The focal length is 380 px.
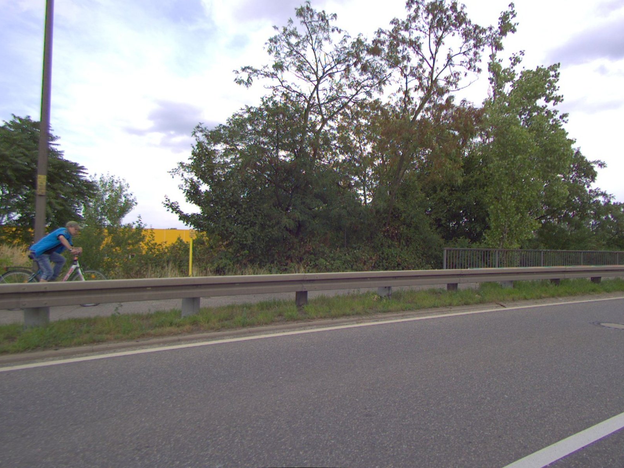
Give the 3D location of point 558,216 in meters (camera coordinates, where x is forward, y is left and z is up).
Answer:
(22.46, -14.19, 0.97)

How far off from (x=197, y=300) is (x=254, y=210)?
537 cm

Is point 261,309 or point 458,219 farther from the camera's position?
point 458,219

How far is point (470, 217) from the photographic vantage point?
1941 cm

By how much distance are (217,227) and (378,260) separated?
19.1ft

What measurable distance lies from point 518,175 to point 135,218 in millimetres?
13341

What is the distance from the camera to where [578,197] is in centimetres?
2039

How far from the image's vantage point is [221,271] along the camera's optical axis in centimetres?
1053

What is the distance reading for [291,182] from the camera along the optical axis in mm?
12673

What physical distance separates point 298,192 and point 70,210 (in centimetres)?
925

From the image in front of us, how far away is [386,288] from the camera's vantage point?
315 inches

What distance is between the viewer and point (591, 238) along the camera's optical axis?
1983cm

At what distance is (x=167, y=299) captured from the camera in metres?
5.54

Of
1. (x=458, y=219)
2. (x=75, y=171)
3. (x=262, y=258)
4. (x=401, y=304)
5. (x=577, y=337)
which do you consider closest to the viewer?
(x=577, y=337)

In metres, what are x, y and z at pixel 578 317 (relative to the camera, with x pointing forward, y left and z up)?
(7.39, -5.07, -1.52)

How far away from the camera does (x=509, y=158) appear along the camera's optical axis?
47.6ft

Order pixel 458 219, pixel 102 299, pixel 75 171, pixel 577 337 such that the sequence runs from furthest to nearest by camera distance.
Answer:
pixel 458 219
pixel 75 171
pixel 577 337
pixel 102 299

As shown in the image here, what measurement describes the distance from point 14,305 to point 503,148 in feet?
48.9

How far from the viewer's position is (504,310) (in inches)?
313

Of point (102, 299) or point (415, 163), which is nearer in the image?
point (102, 299)

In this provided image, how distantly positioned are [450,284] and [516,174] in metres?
7.82

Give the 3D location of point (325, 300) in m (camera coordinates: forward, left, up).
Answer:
(7.38, -0.25, -1.23)

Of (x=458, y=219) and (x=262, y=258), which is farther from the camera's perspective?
(x=458, y=219)
